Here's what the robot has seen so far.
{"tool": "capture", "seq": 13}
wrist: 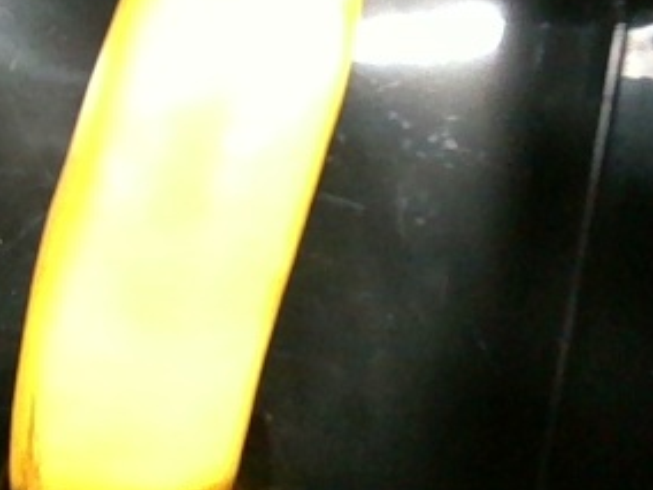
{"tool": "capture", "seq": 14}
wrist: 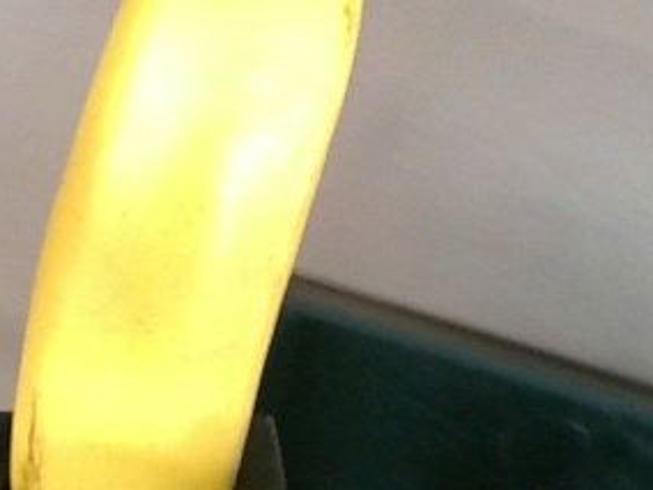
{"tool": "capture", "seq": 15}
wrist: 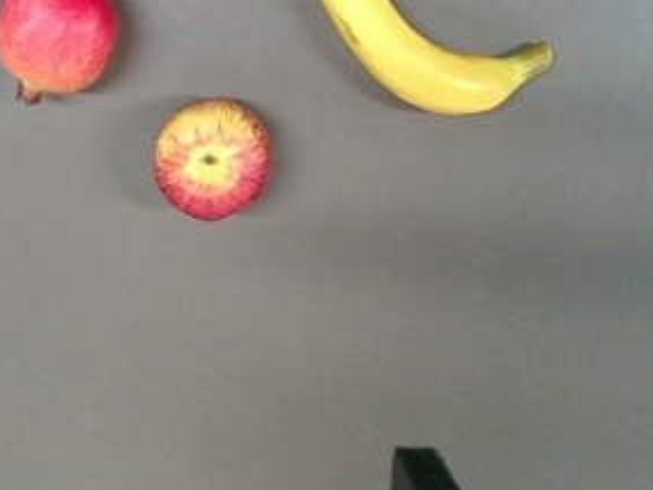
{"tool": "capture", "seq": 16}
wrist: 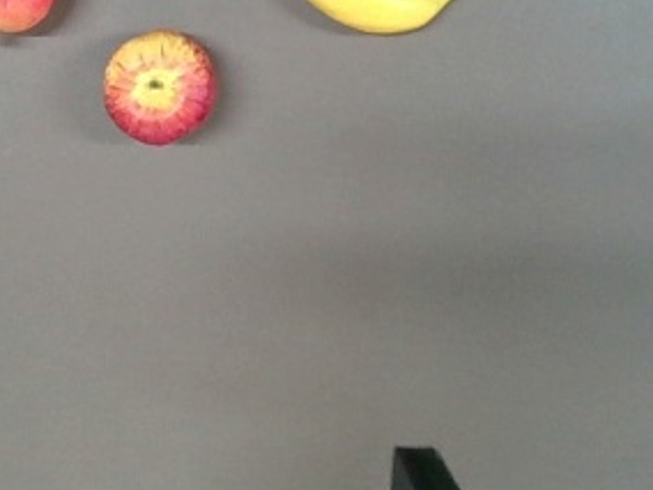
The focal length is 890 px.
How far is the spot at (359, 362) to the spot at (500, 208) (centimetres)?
14.8
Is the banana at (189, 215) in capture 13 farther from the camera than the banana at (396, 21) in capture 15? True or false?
False
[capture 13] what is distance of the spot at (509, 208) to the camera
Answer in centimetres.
21.7
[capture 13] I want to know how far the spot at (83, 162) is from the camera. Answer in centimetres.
11.9
